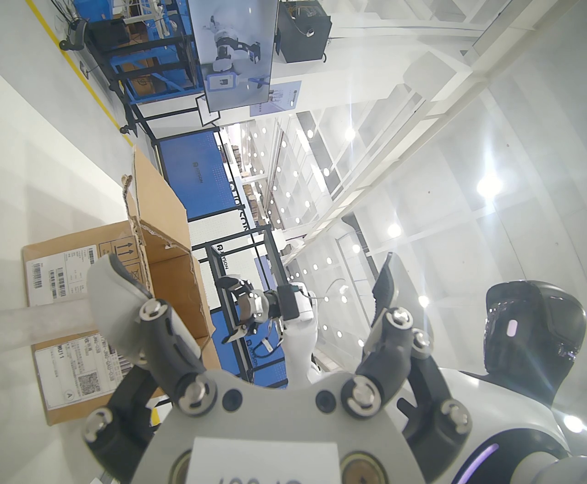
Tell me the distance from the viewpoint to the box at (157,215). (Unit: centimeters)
37.6 centimeters
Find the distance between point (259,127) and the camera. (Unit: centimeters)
540.8 centimeters
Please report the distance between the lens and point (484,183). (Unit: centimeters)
432.1 centimeters
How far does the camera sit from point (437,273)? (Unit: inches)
206.3 inches
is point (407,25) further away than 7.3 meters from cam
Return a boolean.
false
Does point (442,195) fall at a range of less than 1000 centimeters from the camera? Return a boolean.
true
